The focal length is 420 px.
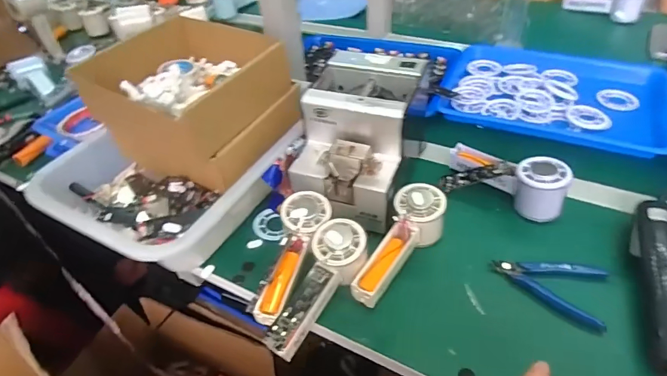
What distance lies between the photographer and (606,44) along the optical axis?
3.304 feet

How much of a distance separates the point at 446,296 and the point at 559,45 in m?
0.879

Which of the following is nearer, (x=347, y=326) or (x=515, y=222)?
(x=347, y=326)

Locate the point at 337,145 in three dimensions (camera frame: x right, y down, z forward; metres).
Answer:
(0.005, -0.049, 0.495)

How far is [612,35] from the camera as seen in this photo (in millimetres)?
993

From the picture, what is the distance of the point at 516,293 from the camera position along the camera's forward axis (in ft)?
1.490

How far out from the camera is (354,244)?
0.446 meters

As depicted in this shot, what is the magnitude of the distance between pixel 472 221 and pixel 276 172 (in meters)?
0.249

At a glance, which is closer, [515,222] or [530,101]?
[515,222]

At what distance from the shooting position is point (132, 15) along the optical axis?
0.764 m

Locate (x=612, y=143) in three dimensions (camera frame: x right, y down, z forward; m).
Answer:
(0.404, -0.065, 0.616)

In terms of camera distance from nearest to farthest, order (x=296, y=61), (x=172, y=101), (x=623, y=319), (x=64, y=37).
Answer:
(x=623, y=319)
(x=172, y=101)
(x=296, y=61)
(x=64, y=37)

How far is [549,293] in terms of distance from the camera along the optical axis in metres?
0.447

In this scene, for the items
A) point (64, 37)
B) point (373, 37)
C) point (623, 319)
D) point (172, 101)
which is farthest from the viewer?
point (64, 37)

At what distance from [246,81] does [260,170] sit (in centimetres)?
10.7

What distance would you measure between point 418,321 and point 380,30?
67.1 cm

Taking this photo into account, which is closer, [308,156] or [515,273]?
[515,273]

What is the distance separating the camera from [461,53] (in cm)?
81.1

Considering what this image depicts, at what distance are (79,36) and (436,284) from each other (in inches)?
45.77

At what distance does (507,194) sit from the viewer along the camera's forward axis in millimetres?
540

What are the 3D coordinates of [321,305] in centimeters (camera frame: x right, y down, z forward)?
(-1.3, 12.3, 44.4)

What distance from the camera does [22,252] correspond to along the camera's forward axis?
1.022 m

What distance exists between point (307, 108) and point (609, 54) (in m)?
0.885
